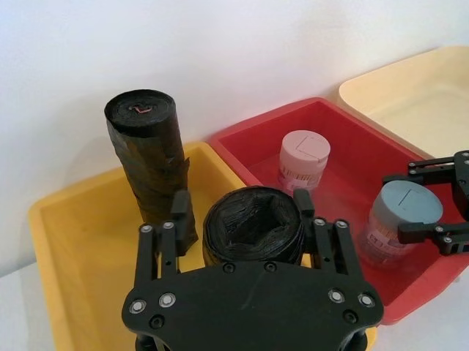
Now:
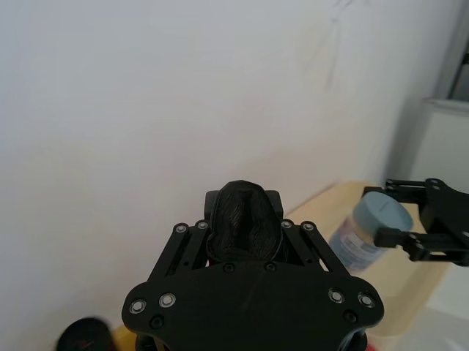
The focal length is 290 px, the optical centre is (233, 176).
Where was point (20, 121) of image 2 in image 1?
out of view
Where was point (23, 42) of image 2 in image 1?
out of view
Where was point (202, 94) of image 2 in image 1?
out of view
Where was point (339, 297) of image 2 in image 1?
on the gripper
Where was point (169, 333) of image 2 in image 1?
on the gripper
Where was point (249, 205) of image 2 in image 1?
moved
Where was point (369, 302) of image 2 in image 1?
on the gripper
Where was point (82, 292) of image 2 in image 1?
[141, 67]
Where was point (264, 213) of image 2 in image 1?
moved
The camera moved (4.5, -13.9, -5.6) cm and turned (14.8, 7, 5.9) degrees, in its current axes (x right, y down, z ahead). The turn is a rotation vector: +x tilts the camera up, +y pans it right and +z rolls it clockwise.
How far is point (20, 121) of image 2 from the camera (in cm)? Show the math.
Same point in image 1: out of view, so can't triangulate
Depth: about 21.5 cm
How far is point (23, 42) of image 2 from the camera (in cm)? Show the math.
Same point in image 1: out of view, so can't triangulate
Depth: about 20.1 cm
